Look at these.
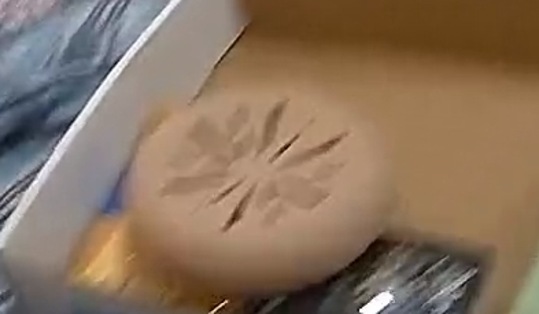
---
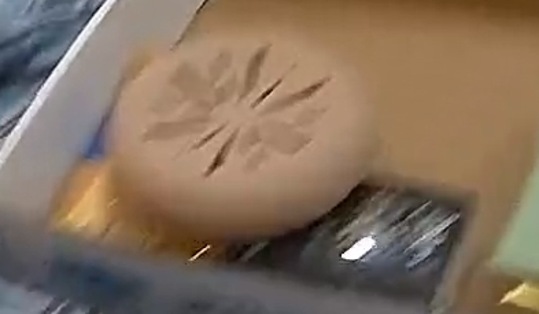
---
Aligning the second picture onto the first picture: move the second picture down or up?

down

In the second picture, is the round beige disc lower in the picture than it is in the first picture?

no

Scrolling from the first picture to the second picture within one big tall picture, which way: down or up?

down

